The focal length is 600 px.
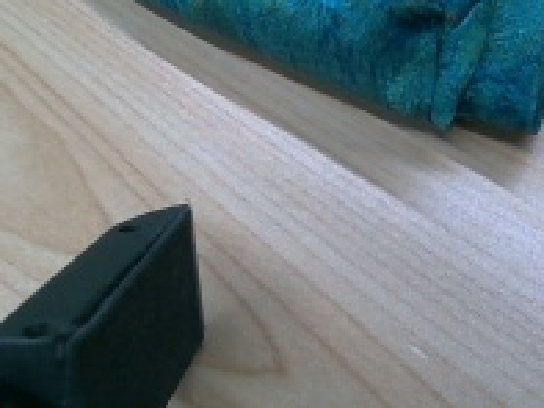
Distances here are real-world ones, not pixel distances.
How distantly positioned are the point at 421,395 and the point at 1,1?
13.1 centimetres

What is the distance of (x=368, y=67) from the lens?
10.3 cm

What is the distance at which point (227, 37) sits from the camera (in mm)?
137

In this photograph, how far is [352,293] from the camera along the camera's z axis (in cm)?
10.5

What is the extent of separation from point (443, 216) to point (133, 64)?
75 millimetres

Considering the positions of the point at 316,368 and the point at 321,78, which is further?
the point at 321,78

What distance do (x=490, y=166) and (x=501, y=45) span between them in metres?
0.02

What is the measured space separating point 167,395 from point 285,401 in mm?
24

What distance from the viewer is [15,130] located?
0.441 ft

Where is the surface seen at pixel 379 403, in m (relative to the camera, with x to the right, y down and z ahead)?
(0.017, 0.032, 0.095)

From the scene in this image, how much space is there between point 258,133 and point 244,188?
13 millimetres

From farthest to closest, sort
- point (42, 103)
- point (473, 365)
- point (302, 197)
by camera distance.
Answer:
point (42, 103) → point (302, 197) → point (473, 365)

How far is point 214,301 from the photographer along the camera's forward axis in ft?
0.36

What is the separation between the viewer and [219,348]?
0.344 ft

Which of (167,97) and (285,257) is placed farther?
(167,97)

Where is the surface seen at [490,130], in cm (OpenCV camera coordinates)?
(4.3, -1.5, 11.4)

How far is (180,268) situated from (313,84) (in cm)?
5.8

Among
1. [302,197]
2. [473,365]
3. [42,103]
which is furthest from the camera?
[42,103]

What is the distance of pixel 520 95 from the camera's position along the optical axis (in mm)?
99

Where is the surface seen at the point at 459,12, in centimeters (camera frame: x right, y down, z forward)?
(3.2, -3.3, 9.7)

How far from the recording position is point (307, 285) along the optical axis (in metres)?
0.11

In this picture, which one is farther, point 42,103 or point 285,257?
point 42,103

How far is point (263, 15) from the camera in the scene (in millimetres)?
112
